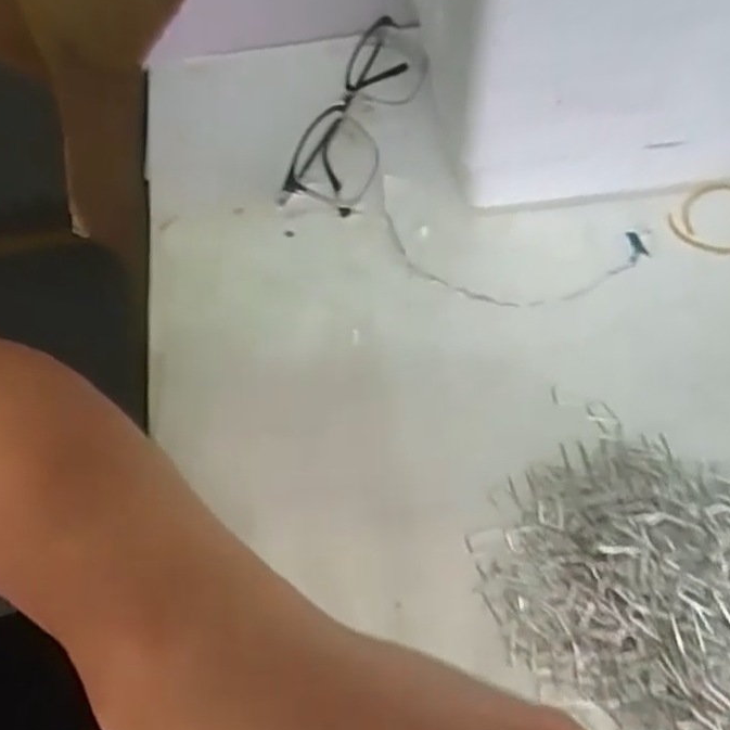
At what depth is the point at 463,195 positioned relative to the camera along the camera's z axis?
0.395 meters

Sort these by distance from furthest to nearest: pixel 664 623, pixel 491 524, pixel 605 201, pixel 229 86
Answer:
pixel 229 86, pixel 605 201, pixel 491 524, pixel 664 623

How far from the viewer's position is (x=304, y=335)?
0.378 metres

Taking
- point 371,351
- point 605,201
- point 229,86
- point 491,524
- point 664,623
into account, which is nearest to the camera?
point 664,623

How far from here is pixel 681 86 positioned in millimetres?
353

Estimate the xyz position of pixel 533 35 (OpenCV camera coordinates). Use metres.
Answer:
(0.067, -0.131, 0.312)

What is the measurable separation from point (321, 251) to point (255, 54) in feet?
0.530

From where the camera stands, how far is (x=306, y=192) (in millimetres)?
401

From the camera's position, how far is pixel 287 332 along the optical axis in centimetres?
38.0

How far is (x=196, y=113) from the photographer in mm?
515

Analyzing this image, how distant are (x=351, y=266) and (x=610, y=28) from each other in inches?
6.13

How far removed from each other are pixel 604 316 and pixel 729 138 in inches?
4.23

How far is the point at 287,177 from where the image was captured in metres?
0.402

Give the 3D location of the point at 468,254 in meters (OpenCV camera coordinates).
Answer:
(0.051, -0.055, 0.395)

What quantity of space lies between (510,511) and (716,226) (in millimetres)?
188

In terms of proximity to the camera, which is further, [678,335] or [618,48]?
[678,335]

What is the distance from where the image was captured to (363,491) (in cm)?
33.0

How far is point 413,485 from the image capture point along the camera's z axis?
32.9 cm

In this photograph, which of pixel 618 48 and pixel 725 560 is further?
pixel 618 48

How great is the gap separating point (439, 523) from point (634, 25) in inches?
8.44

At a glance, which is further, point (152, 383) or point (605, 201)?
point (605, 201)

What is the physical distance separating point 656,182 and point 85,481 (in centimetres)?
31.4

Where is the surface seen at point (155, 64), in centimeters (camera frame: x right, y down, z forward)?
(-12.9, -18.5, 47.6)
